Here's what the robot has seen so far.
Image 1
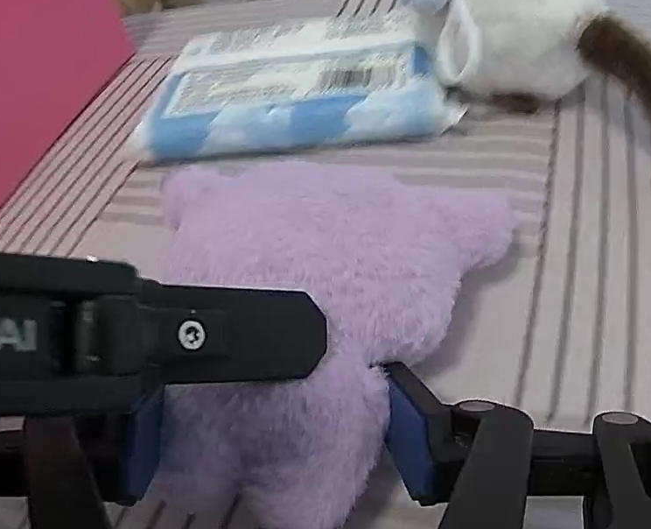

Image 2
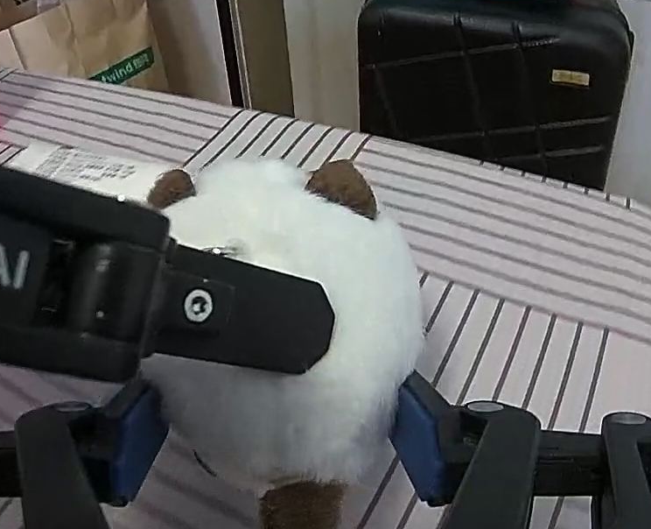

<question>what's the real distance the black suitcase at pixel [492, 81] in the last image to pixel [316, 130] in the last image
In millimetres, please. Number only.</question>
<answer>521</answer>
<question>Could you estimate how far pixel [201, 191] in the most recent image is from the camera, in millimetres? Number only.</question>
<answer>145</answer>
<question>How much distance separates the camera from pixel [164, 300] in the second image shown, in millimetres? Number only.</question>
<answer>93</answer>
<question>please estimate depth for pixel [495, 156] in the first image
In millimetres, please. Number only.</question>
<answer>238</answer>
